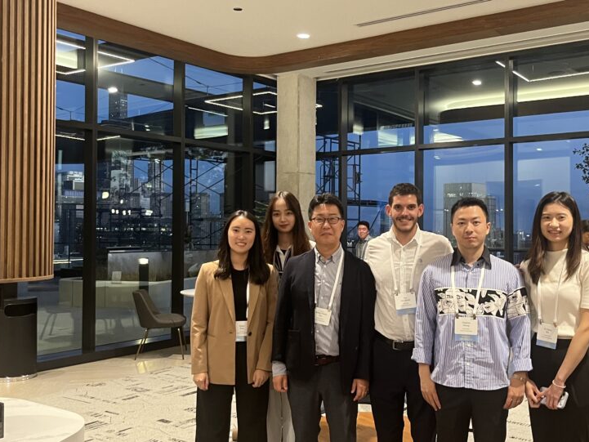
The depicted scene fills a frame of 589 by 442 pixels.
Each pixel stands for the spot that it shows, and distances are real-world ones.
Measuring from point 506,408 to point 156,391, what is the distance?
13.9 ft

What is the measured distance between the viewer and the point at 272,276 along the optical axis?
351 cm

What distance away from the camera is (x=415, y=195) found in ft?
9.93

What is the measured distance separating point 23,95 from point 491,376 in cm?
276

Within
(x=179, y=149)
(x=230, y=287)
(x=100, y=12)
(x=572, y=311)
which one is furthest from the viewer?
(x=179, y=149)

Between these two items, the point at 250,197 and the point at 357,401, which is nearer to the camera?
the point at 357,401

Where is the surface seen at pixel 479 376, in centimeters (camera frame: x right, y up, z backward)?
(80, -67, -262)

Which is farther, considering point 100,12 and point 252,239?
point 100,12

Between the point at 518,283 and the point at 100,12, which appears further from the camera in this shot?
the point at 100,12

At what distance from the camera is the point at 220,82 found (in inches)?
355

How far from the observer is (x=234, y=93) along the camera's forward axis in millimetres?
9189

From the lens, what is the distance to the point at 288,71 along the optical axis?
8.63 meters

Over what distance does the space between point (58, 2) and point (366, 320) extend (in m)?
5.09

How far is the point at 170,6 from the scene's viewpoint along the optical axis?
647 centimetres

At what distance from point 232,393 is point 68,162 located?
4.93m

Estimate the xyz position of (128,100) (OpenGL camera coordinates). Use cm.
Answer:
(-209, 152, -799)

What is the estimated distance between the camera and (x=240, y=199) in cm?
939

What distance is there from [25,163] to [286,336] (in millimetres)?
1654

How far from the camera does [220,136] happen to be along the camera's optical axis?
29.4 ft

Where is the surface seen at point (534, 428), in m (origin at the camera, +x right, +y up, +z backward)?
(1.11, -0.96, -2.77)

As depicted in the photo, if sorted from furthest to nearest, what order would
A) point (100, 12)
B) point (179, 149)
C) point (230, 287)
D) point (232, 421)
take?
point (179, 149) > point (100, 12) > point (232, 421) > point (230, 287)

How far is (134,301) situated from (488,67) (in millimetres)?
5476

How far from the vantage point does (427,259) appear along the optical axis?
3.06 meters
